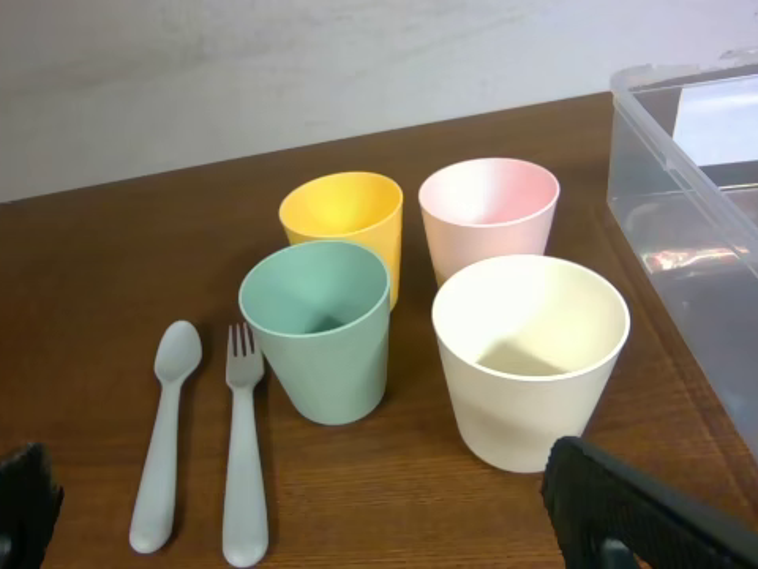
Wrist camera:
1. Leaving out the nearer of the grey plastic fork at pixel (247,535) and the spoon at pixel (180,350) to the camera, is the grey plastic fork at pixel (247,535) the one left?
no
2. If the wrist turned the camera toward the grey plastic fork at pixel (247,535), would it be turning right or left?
left
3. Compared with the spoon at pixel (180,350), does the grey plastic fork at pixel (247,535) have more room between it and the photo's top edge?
yes
